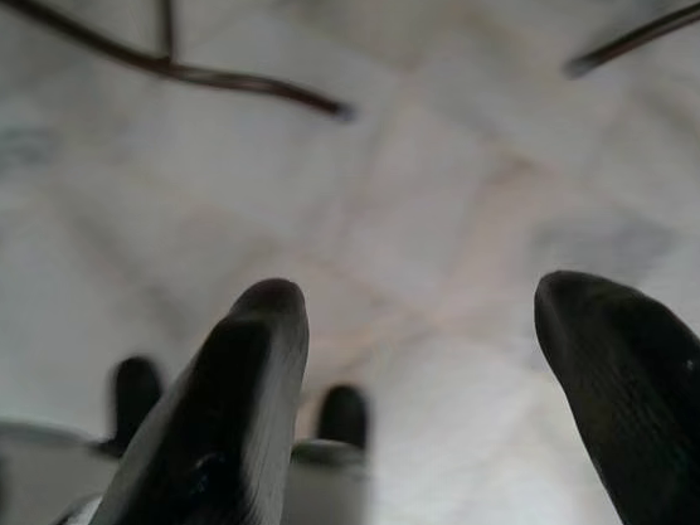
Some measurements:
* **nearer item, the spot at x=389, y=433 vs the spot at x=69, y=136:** The spot at x=389, y=433.
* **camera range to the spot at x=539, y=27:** 78.9cm.
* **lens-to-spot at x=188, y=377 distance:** 6.8cm.
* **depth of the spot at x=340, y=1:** 81.6cm.
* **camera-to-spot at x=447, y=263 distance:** 67.1cm.
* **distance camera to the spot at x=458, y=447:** 63.4cm.
